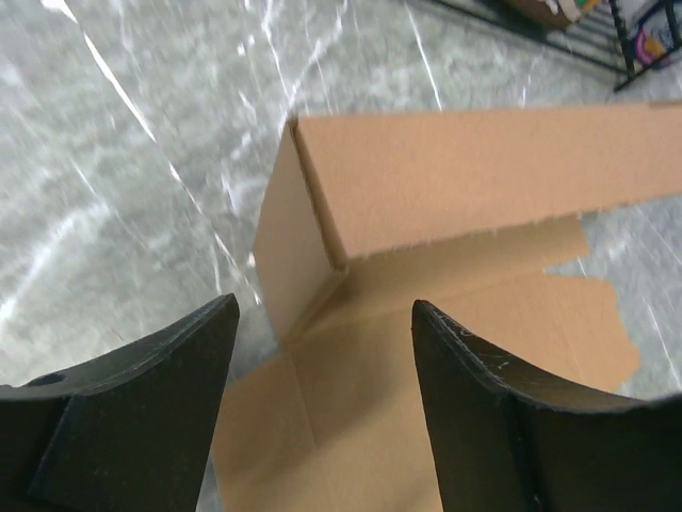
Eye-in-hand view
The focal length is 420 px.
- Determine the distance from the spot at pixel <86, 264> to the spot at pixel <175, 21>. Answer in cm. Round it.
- approx 14 cm
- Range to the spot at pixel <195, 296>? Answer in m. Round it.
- Around 0.19 m.
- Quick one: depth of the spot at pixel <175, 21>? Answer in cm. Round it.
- About 22 cm.
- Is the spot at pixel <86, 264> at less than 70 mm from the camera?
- nope
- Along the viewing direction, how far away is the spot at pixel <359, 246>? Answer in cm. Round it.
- Depth: 11 cm.
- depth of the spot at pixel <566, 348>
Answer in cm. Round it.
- Its depth is about 25 cm.
